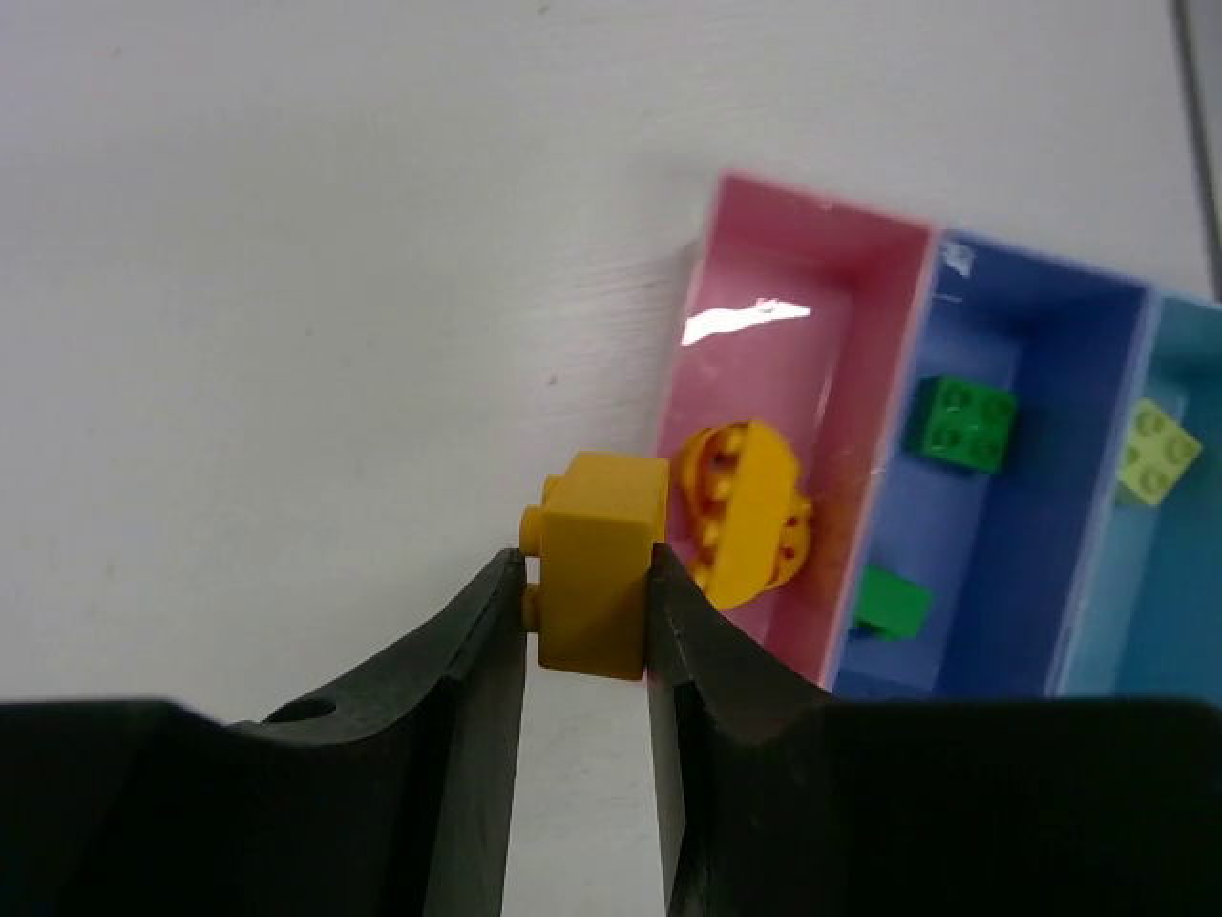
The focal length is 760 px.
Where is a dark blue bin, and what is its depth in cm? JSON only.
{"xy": [1033, 325], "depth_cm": 30.4}
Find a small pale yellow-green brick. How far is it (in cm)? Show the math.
Pixel: (1159, 449)
Opposite edges: (1119, 491), (1173, 422)
Apparent span = sqrt((1173 - 1119)^2 + (491 - 422)^2) = 88 px
Actual span ≈ 3.4 cm
Depth = focal length * actual span / apparent span = 760 * 3.4 / 88 = 29.4 cm
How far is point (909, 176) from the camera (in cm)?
31.3
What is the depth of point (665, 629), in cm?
10.2
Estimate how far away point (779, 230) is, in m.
0.275
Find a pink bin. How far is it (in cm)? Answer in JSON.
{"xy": [804, 314], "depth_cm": 31.0}
